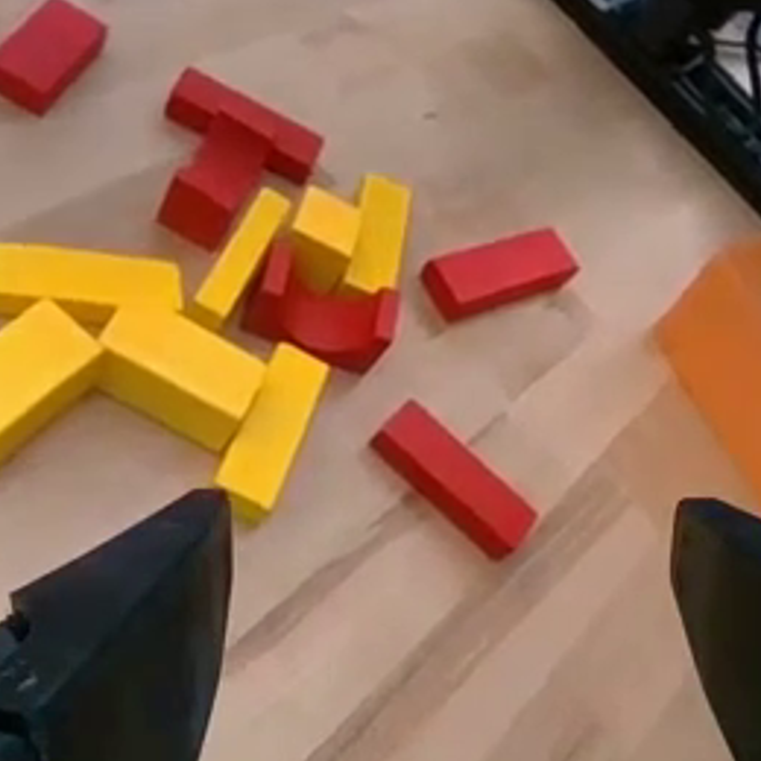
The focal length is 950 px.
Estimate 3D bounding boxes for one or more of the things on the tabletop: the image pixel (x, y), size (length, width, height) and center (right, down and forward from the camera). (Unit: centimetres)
yellow block: [168, 367], [5.9, 3.2, 2.9], [-8.0, -0.1, 36.6] cm
red block: [420, 449], [7.4, 2.6, 1.5], [3.0, 4.4, 40.8] cm
red block: [203, 200], [6.6, 3.1, 2.1], [-7.3, -9.3, 43.3] cm
yellow block: [326, 229], [3.6, 2.9, 3.0], [-3.0, -6.1, 43.1] cm
red block: [346, 332], [4.8, 3.2, 2.0], [-1.9, -2.4, 42.0] cm

